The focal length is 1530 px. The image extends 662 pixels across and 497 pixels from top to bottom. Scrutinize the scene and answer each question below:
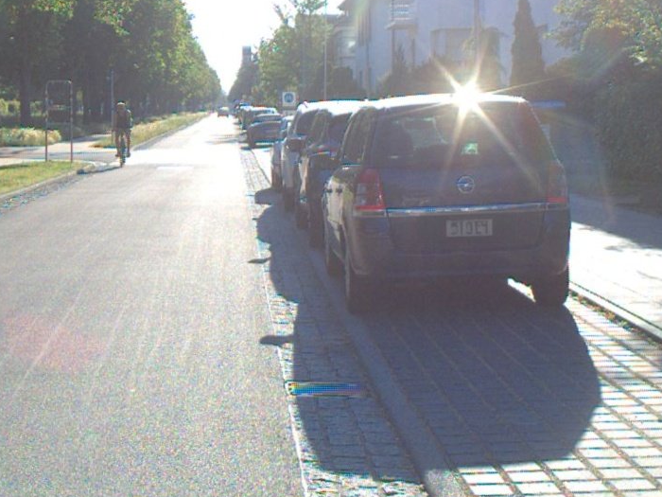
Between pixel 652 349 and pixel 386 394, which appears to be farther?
pixel 652 349

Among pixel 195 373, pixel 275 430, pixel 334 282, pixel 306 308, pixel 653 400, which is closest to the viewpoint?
pixel 275 430

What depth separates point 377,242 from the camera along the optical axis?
11421 mm

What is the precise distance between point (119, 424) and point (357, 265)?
211 inches

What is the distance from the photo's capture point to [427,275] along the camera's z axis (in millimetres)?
11439

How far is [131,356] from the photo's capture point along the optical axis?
10.0 m

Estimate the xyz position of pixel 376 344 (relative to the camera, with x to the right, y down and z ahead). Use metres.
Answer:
(0.30, 0.62, 10.61)

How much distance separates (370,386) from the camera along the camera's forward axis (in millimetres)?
9293

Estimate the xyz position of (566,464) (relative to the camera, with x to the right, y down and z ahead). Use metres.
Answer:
(1.06, 0.92, 7.15)

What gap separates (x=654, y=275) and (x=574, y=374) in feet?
14.6

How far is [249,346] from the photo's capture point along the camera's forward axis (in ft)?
34.6

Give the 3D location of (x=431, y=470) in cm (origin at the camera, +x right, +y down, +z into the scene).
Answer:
(44, 94, 703)

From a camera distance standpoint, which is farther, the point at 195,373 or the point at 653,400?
the point at 195,373

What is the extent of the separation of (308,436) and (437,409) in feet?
3.14

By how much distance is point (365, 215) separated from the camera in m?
11.6

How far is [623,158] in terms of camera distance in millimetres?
26656

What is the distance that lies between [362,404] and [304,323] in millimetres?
3116

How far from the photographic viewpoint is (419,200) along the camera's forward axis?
11.5 meters

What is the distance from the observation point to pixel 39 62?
243 ft

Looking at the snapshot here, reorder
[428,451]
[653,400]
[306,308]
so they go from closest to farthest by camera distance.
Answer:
1. [428,451]
2. [653,400]
3. [306,308]

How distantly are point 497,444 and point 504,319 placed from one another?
13.3ft

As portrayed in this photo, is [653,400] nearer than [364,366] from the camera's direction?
Yes

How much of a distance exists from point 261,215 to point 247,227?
2.42m
